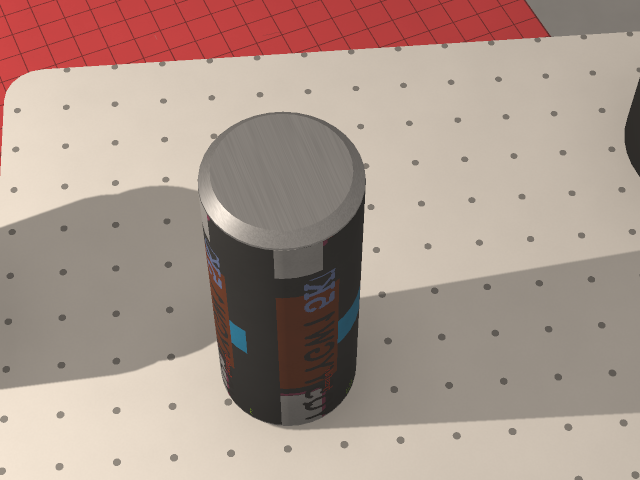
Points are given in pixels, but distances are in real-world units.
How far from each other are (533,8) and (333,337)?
3.444 ft

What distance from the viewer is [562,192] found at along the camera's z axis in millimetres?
589

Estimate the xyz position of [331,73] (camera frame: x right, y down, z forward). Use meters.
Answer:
(0.005, -0.076, 0.625)

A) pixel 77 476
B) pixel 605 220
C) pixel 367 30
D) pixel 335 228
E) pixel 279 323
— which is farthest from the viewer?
pixel 367 30

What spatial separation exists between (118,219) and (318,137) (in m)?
0.169

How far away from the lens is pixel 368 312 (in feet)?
1.827

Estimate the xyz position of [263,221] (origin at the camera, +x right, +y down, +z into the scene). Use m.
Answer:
(-0.017, -0.006, 0.420)

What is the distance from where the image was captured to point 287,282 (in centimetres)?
43.6

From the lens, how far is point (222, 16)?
645mm

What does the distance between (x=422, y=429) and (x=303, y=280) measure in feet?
0.390

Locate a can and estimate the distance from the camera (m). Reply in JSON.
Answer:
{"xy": [284, 263], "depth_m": 0.426}

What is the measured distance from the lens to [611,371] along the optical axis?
21.36 inches

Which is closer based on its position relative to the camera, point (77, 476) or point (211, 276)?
point (211, 276)

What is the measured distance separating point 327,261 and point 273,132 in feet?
0.147

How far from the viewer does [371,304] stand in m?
0.559

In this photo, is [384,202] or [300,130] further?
[384,202]

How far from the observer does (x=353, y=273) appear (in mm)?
458

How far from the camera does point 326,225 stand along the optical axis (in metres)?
0.421
